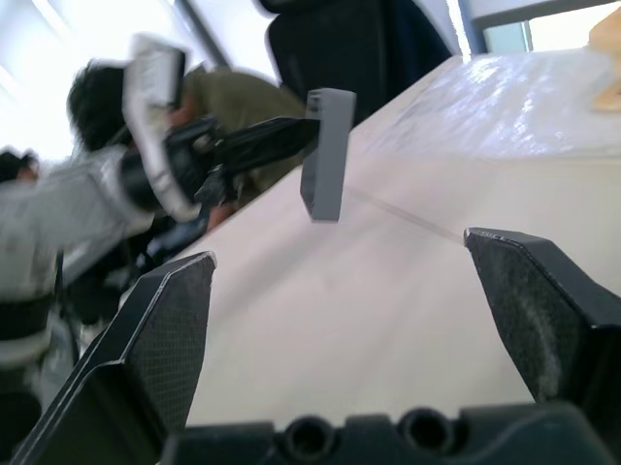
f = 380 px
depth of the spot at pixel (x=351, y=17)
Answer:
96.3 cm
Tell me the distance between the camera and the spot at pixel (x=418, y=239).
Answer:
39.5 cm
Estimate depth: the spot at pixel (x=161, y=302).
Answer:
7.1 cm
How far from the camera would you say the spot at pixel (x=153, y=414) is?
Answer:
6.7 cm
